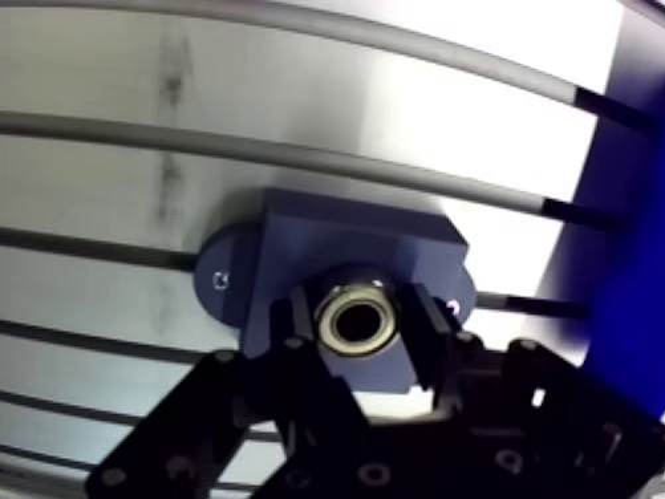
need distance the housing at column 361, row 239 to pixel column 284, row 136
0.046 m
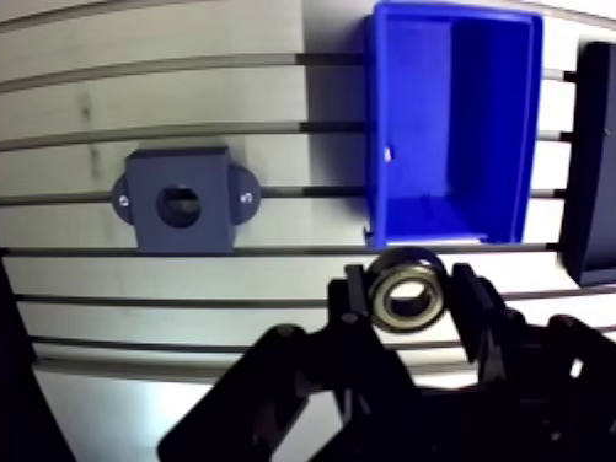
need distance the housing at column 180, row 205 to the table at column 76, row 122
0.108 m
